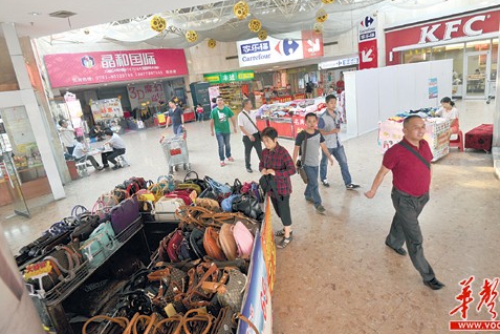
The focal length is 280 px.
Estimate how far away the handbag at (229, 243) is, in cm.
235.8
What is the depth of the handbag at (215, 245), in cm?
235.0
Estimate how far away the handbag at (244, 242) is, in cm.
238.7
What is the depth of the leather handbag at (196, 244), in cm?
243.2
